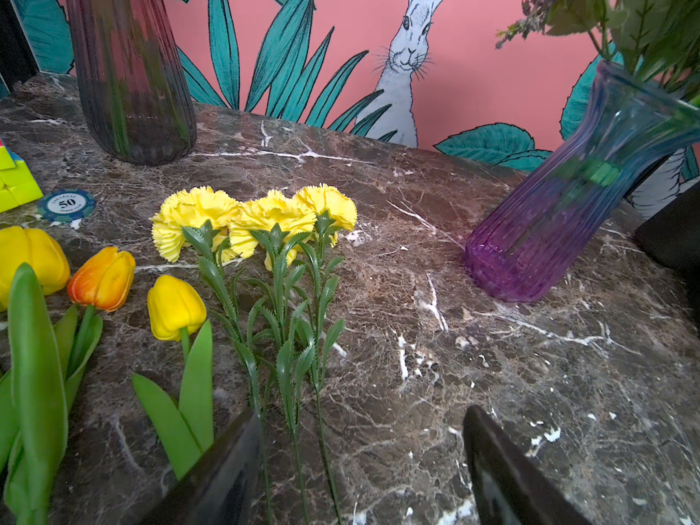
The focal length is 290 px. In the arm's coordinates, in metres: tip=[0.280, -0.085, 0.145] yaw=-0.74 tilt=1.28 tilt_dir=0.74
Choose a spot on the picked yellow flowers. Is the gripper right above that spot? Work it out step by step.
Picked yellow flowers: pixel (261, 218)
Going straight down, the gripper lands at: (298, 496)
Error right in the picture ~ -0.065 m
Error up in the picture ~ 0.168 m
Picture right, in the arm's axes = (cos(yaw), sin(yaw)) = (cos(-0.74), sin(-0.74)) = (0.738, -0.674)
Picture up, in the arm's axes = (-sin(yaw), cos(yaw)) = (0.674, 0.738)
Move = error right * picture right + error up * picture up = -0.065 * (0.738, -0.674) + 0.168 * (0.674, 0.738) = (0.065, 0.168) m
Goal = tip + move = (0.280, -0.085) + (0.065, 0.168) = (0.345, 0.083) m
Distance to move = sqrt(0.065**2 + 0.168**2) = 0.180 m
Lined up (within 0.02 m)? 0.180 >= 0.02, so no
